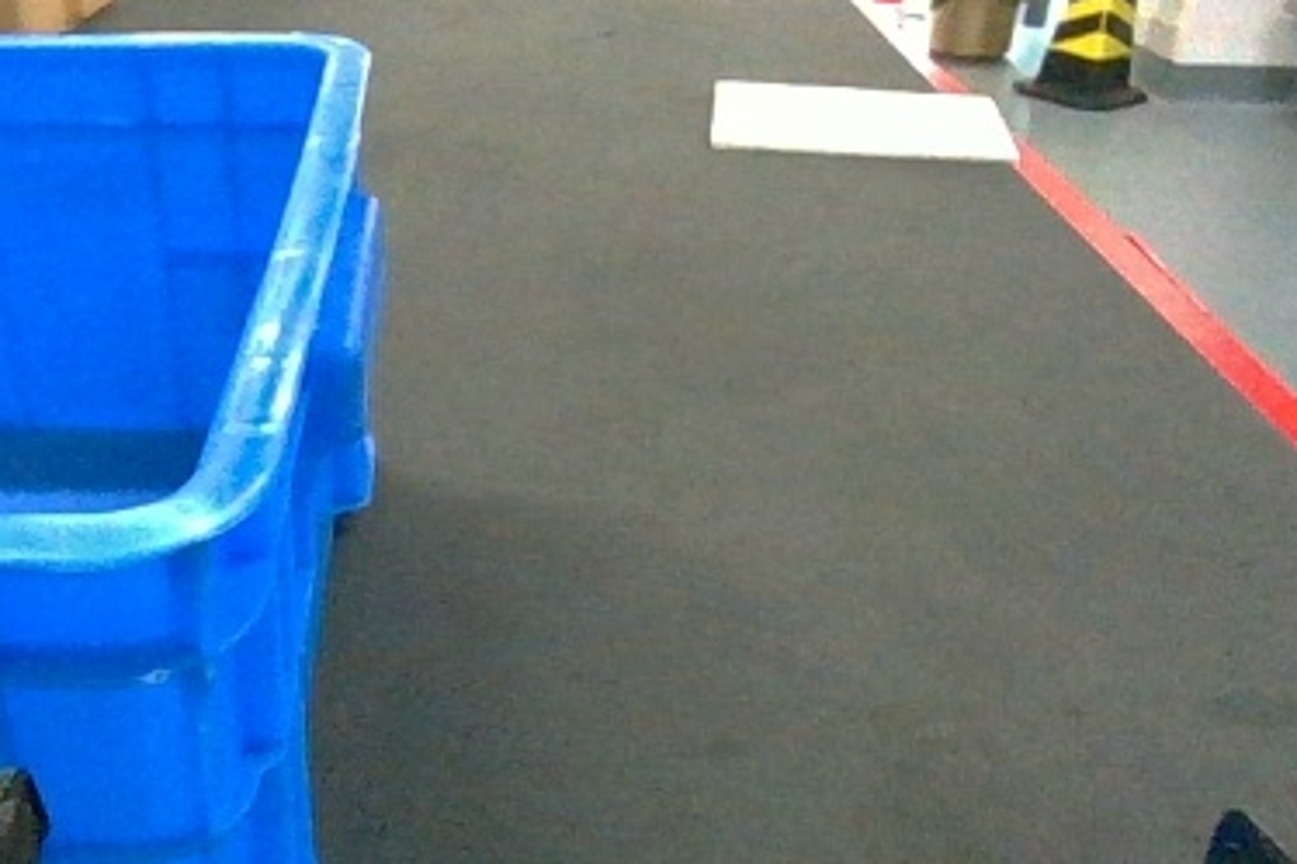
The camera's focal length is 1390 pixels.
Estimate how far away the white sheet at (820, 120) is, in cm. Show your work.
True size: about 21.5 cm
Edges: (711, 114), (1006, 131)
Size in the image = sqrt((1006 - 711)^2 + (131 - 114)^2) = 295 px
Distance = focal length * true size / size in the image = 1390 * 21.5 / 295 = 101.3 cm
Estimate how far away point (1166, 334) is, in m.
0.698
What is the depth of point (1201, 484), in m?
0.590
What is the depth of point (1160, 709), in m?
0.459
